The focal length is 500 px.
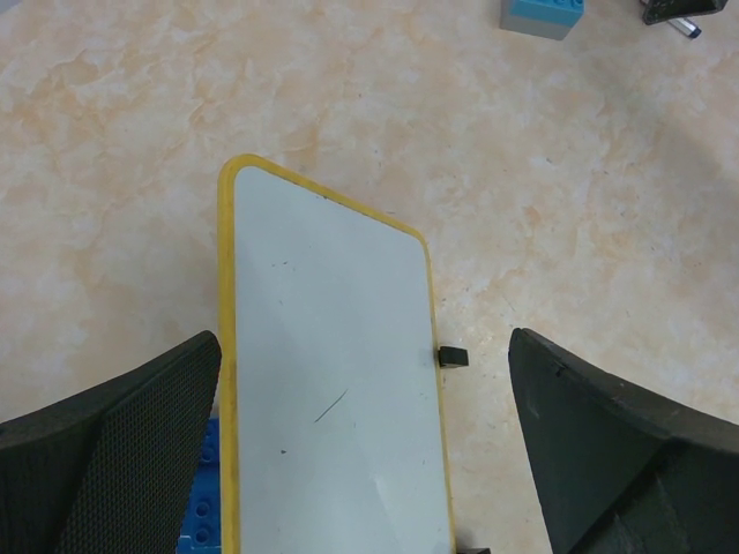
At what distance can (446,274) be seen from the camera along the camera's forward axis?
419mm

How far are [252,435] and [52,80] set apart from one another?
14.55 inches

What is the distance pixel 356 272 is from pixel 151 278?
0.18m

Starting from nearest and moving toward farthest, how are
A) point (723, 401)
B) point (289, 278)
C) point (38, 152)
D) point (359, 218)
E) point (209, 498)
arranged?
1. point (289, 278)
2. point (359, 218)
3. point (209, 498)
4. point (38, 152)
5. point (723, 401)

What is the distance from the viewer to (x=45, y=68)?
0.41 meters

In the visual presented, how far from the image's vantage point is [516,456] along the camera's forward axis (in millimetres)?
397

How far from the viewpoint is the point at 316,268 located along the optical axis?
0.868 ft

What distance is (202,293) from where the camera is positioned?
0.39 m

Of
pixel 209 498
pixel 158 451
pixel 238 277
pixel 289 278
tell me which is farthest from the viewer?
pixel 209 498

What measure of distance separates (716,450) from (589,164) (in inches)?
17.61

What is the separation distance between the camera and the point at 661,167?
0.47 meters

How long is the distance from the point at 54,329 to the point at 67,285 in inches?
1.33

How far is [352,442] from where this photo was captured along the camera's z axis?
0.27 m

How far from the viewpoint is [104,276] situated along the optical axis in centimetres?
37.9

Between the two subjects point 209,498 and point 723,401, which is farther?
point 723,401

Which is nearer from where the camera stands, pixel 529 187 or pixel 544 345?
pixel 544 345

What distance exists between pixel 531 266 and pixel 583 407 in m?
0.35

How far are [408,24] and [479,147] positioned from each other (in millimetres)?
135

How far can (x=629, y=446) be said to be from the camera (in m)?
0.08

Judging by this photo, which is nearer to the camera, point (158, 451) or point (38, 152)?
point (158, 451)

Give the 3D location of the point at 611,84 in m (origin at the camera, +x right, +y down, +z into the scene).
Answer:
(0.234, -0.186, 0.482)

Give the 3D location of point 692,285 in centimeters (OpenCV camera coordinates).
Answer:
(29.2, 0.8, 45.1)

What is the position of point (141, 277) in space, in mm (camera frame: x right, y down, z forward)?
(-177, 0, 383)
